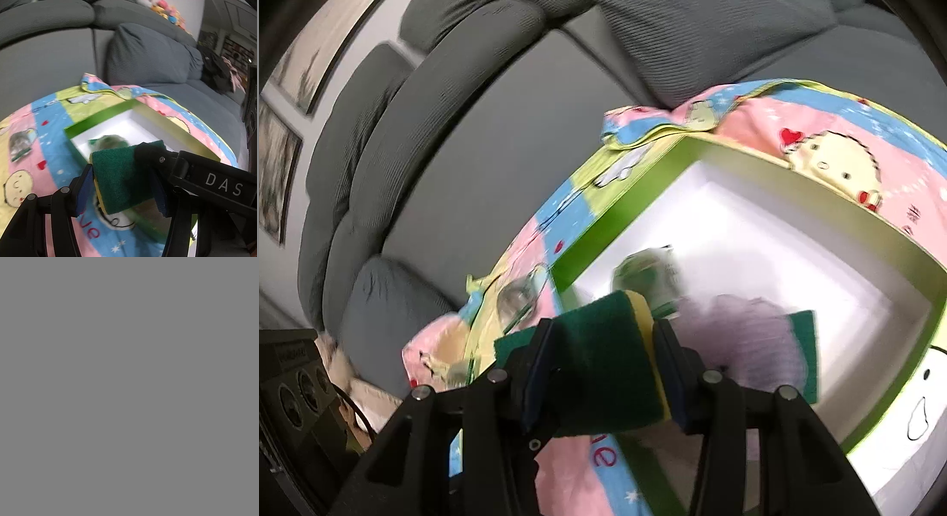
The spot at pixel [51, 133] sits 295 mm from the camera.
The green box seen at [103, 117] sits 276 mm from the camera.
The spot at pixel [50, 65] sits 396 mm from the camera.
The spot at pixel [215, 127] sits 452 mm from the camera.
The spot at pixel [145, 95] sits 474 mm from the camera.
The spot at pixel [87, 101] sits 421 mm from the camera.
The distance between the lens and the spot at pixel [113, 118] is 308 mm.
From the lens, the spot at pixel [210, 105] is about 620 mm away.
